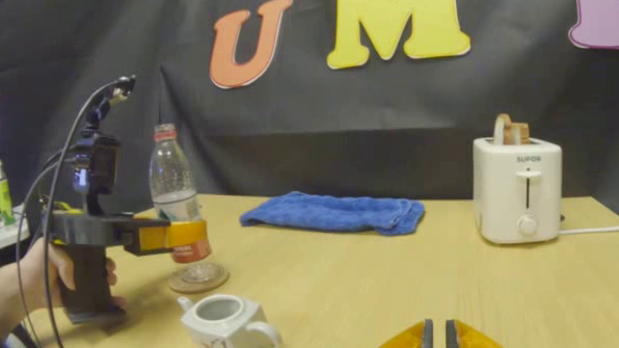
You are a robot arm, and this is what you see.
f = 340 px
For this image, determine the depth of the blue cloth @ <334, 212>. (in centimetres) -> 67.1 centimetres
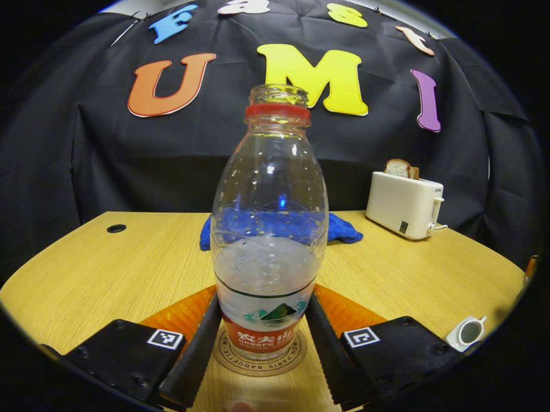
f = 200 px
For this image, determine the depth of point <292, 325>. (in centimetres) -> 9.8 centimetres
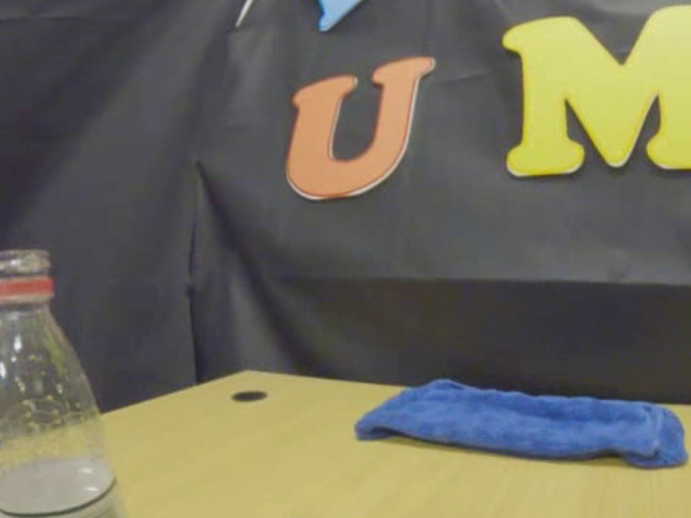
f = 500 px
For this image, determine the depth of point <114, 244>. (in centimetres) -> 99.3 centimetres
